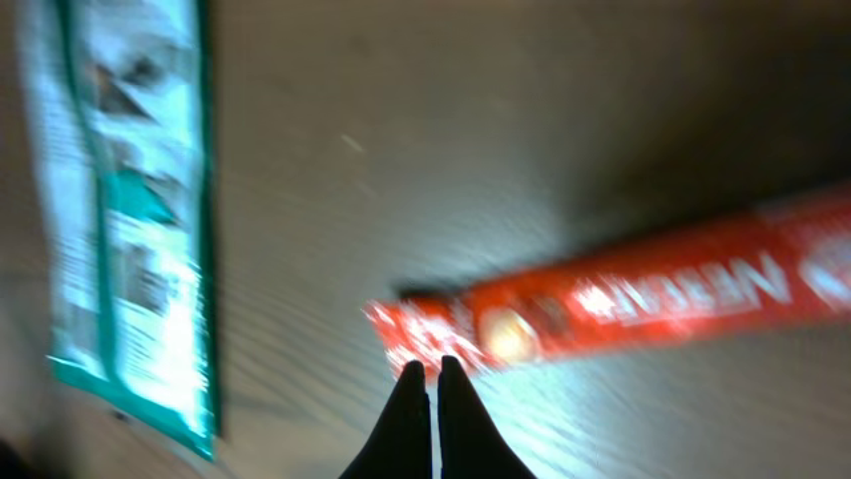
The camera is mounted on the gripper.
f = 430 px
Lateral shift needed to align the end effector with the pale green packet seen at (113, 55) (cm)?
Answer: 14.0 cm left
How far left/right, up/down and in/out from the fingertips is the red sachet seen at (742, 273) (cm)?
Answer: 8.0 cm right / 1.8 cm up / 2.3 cm forward
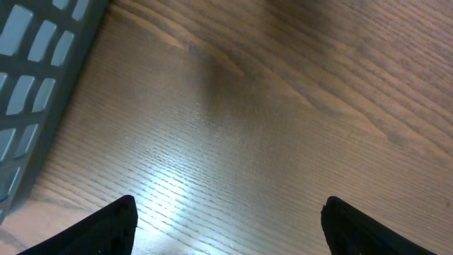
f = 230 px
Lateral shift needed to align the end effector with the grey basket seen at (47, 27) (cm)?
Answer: 11.0 cm left
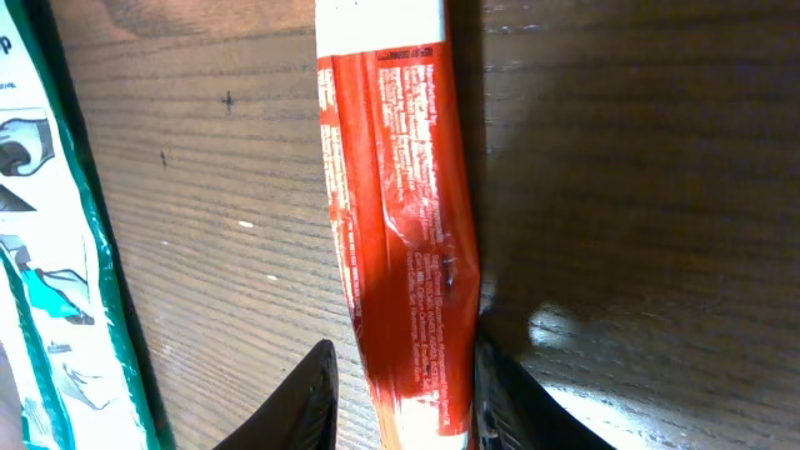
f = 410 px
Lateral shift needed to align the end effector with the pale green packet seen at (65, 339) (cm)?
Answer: 14.3 cm left
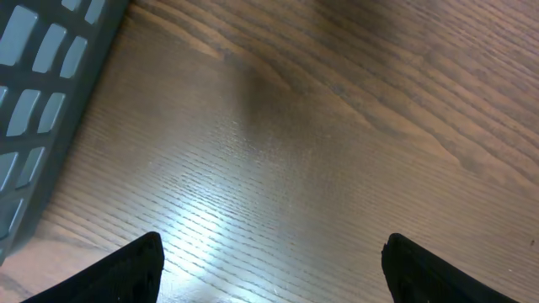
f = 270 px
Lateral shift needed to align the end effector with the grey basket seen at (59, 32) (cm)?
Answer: 11.0 cm left
